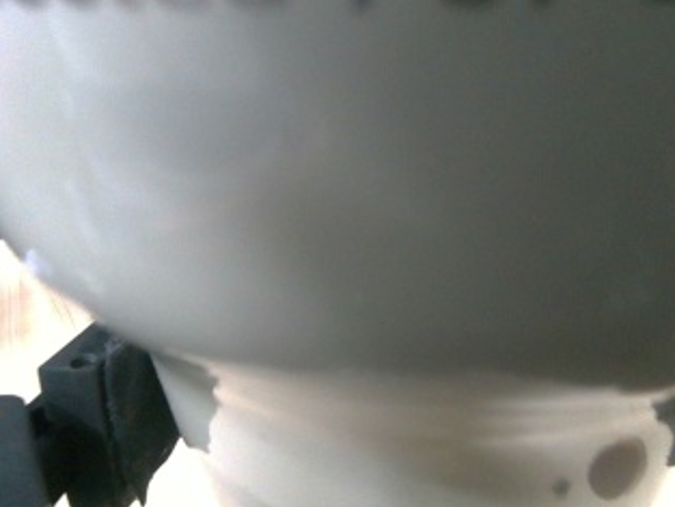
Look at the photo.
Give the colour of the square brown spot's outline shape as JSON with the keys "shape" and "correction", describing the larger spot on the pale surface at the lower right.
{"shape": "oval", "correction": "The larger spot is not square; it is a rounded oval."}
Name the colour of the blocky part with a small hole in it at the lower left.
Black
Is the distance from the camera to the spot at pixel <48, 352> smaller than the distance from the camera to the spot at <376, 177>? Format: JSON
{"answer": false}
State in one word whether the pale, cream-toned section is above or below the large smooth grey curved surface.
Below
